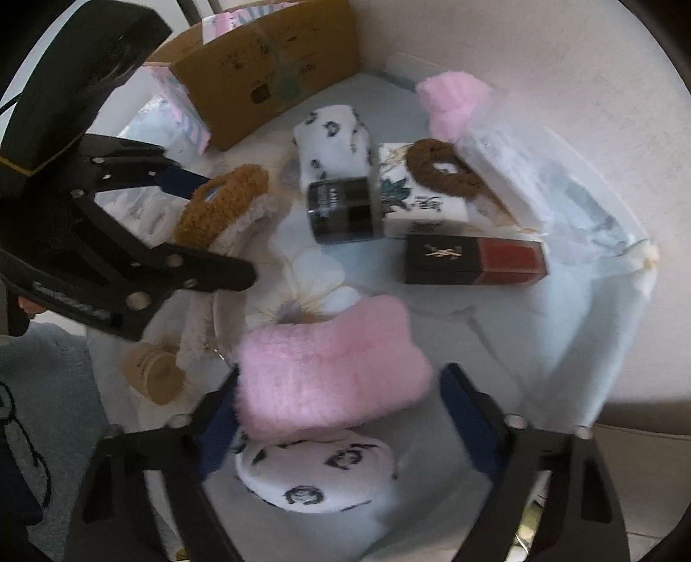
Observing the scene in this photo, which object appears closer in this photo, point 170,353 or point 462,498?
point 462,498

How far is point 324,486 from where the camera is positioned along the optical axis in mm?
75

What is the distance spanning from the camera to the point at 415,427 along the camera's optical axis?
0.10 m

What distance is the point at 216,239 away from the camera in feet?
0.42

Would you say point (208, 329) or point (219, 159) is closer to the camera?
point (208, 329)

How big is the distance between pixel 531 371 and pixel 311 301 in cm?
10.9

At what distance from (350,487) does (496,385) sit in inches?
2.92

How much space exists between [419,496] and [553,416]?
0.239ft

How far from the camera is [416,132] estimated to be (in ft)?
0.48

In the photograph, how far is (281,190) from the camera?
0.14 meters

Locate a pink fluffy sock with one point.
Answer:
(328, 376)

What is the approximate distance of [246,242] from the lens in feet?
0.45

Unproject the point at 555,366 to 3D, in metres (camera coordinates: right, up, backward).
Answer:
(0.102, -0.037, -0.094)

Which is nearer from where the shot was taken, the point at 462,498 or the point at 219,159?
the point at 462,498

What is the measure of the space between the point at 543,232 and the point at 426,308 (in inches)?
3.33

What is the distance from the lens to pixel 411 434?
9.7 centimetres

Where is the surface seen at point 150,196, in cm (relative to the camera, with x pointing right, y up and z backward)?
(-16.1, 7.7, -16.7)

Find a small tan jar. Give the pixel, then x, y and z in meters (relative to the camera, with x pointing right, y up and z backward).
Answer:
(156, 371), at (-0.100, -0.043, -0.110)

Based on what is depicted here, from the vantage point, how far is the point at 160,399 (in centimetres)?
10.9
